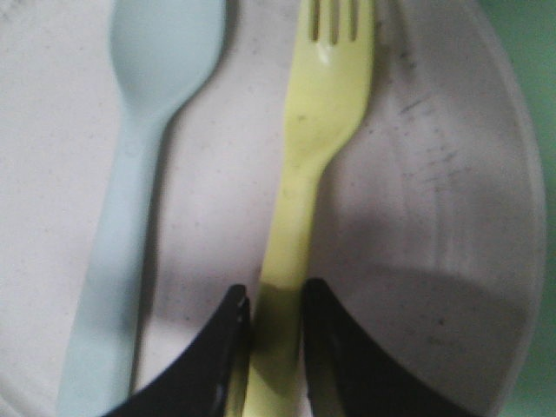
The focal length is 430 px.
**Estimate how far from the lens the spot at pixel (x=82, y=79) is.**
5.1 inches

**Determine the distance from the spot at pixel (x=460, y=65) to the spot at pixel (x=82, y=79).**
4.2 inches

**If you measured straight from the spot at pixel (x=145, y=154) to the spot at pixel (x=94, y=368) with a ruler, what would you get?**
2.6 inches

**How far away does the spot at pixel (x=173, y=310) sit from the point where this was shot?**
5.2 inches

